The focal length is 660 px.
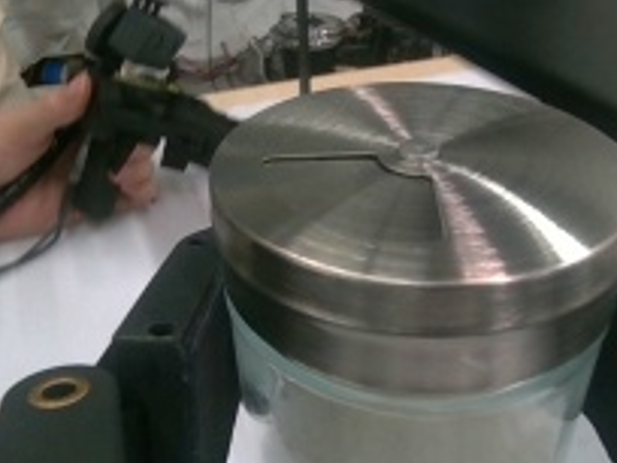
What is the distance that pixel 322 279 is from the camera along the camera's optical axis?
6.9 centimetres

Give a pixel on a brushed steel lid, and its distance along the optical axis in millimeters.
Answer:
(424, 195), 79 millimeters

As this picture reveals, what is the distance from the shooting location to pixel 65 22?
2459 millimetres

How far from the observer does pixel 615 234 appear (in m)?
0.072

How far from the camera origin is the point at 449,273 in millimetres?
67

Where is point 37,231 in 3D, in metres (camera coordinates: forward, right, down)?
(0.436, -0.176, 0.000)

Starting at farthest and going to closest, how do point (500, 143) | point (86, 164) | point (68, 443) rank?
point (86, 164) → point (500, 143) → point (68, 443)

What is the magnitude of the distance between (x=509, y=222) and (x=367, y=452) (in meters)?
0.032

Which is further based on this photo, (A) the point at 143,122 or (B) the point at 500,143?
(A) the point at 143,122

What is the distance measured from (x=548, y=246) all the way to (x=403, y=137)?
0.028m

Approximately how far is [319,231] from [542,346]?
1.11 inches

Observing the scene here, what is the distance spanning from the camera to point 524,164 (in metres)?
0.084

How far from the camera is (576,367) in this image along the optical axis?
78mm

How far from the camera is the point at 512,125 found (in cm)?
9.3

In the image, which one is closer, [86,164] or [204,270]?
[204,270]

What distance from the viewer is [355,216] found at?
7.6 cm

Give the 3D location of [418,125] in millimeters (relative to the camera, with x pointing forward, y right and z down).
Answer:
(93, 16, -15)

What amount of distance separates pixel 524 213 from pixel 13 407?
0.194 feet
